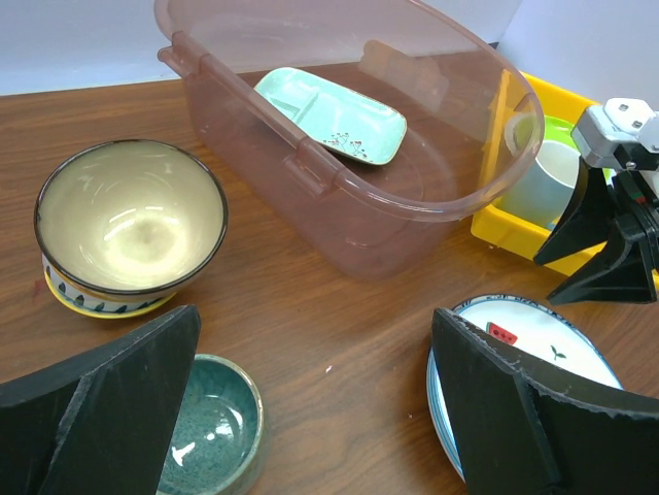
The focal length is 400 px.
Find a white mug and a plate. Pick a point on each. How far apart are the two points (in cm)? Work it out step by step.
White mug: at (539, 198), depth ≈ 47.9 cm
Plate: at (355, 126), depth ≈ 58.3 cm
Offset in the image plane ≈ 24.6 cm
Depth offset = 58.3 - 47.9 = 10.4 cm
Straight-line distance = √(offset in the image plane² + depth offset²) = √(24.6² + 10.4²) = 26.7 cm
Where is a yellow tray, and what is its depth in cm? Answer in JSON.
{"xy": [509, 232], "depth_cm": 48.7}
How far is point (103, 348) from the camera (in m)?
0.10
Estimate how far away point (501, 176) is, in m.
0.35
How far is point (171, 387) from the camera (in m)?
0.12
